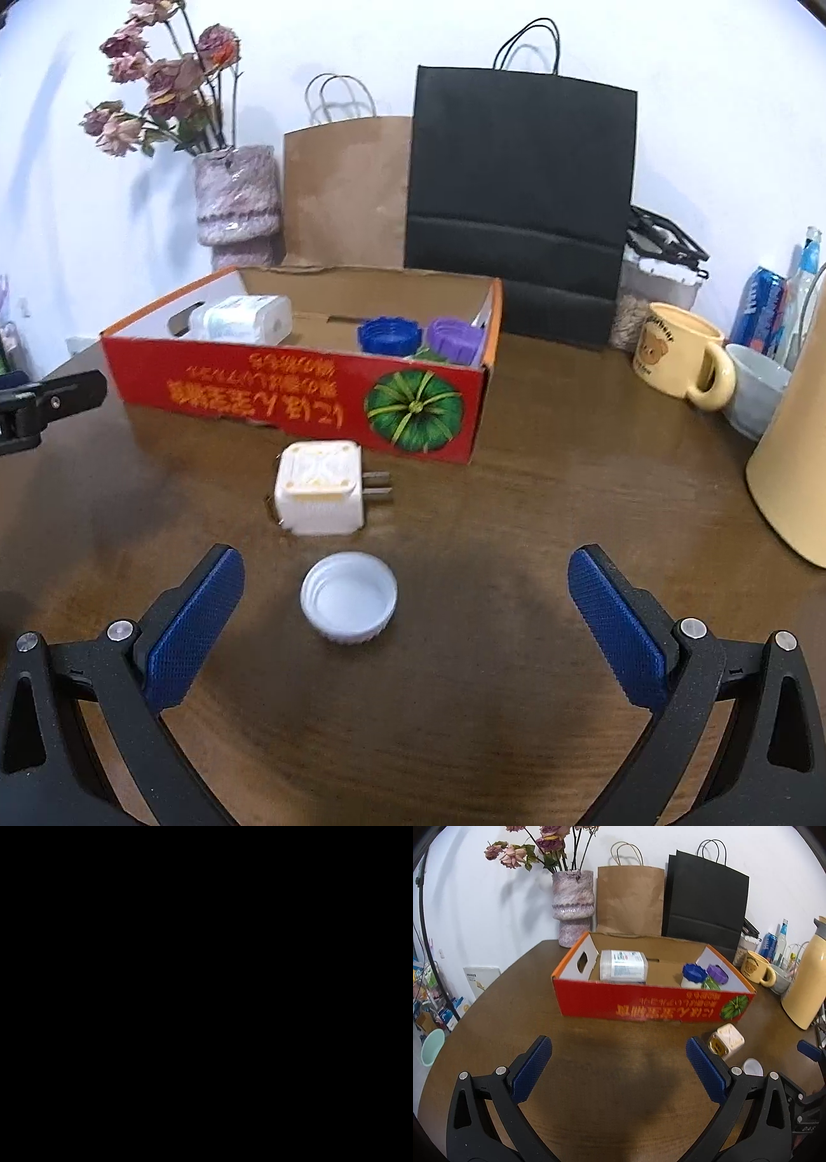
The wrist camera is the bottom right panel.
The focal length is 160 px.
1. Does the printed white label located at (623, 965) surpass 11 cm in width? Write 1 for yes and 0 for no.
0
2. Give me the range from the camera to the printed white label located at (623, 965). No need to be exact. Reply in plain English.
The printed white label located at (623, 965) sits 26 cm from the camera.
